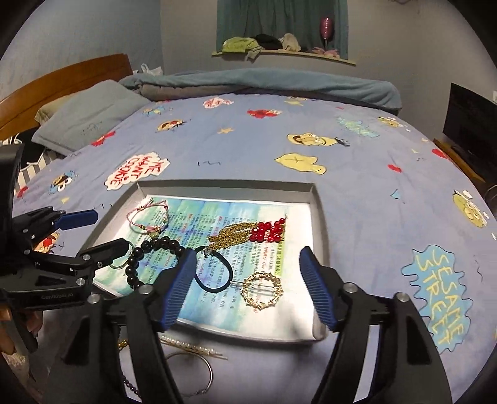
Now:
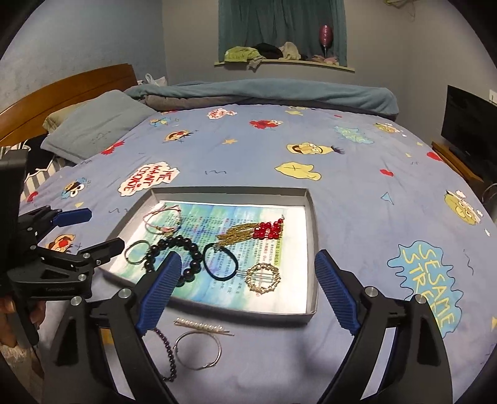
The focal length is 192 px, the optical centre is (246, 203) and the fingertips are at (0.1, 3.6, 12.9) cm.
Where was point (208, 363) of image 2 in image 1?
[199, 389]
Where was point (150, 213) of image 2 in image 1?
[135, 209]
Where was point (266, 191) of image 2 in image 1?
[266, 185]
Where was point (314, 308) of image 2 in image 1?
[325, 333]
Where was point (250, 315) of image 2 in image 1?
[247, 336]
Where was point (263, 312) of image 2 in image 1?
[262, 334]
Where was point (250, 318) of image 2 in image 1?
[246, 340]
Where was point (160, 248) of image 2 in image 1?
[144, 251]
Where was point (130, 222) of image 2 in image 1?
[114, 220]
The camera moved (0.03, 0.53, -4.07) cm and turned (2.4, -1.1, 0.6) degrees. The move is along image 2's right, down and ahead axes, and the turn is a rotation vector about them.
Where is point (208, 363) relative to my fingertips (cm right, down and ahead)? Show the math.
Match in image 1: (199, 389)
Lens distortion: too large to triangulate
Estimated depth ≈ 13.2 cm
Right of the camera ≈ -3.6 cm
Down from the camera ≈ 15.2 cm
Offset = (right, down, depth) - fingertips = (-3.6, 15.2, 13.2) - (0.1, 3.6, 12.9) = (-3.7, 11.6, 0.3) cm
Between the fingers? no
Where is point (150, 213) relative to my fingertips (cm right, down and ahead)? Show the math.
Match in image 1: (135, 209)
Lens distortion: too large to triangulate
Estimated depth ≈ 31.8 cm
Right of the camera ≈ -17.5 cm
Down from the camera ≈ 1.7 cm
Offset = (right, down, depth) - fingertips = (-17.5, 1.7, 31.8) - (0.1, 3.6, 12.9) = (-17.6, -1.9, 18.9) cm
Between the fingers? no
